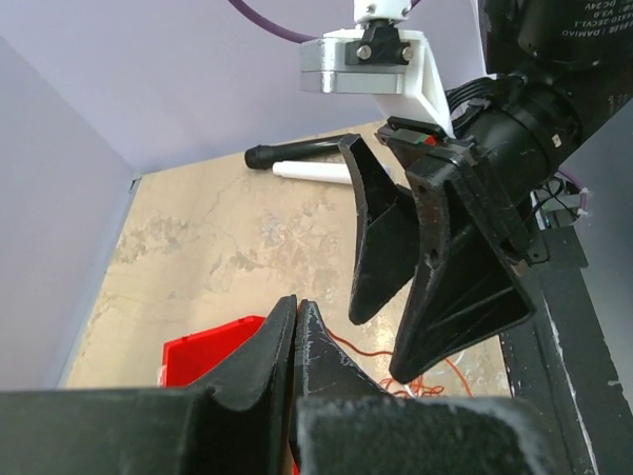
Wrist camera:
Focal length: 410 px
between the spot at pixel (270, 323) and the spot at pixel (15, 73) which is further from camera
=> the spot at pixel (15, 73)
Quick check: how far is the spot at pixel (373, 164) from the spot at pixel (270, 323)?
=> about 15.4cm
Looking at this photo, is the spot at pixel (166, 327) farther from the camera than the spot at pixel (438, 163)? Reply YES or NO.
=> YES
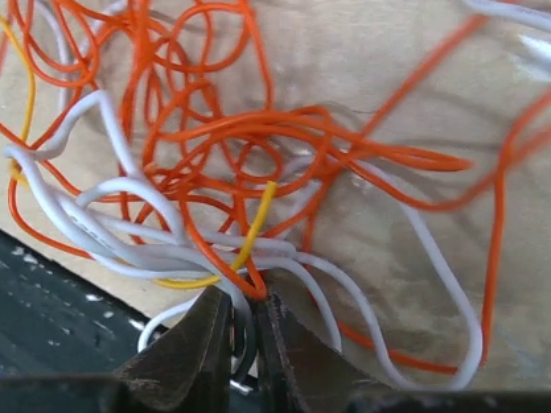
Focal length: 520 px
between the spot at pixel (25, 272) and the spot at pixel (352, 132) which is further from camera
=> the spot at pixel (25, 272)
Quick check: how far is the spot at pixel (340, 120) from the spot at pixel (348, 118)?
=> about 0.2cm
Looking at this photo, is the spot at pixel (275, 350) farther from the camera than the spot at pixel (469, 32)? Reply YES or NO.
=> NO
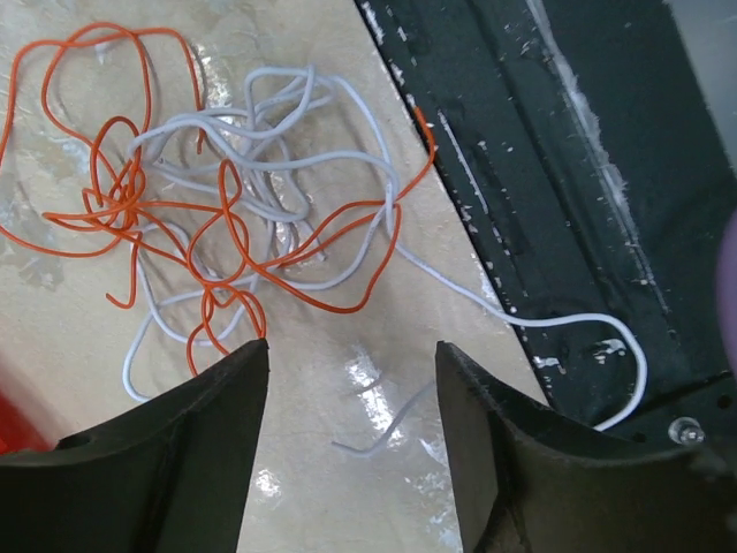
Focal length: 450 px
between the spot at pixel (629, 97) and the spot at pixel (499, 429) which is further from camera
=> the spot at pixel (629, 97)
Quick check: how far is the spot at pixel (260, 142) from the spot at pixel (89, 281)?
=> about 10.6cm
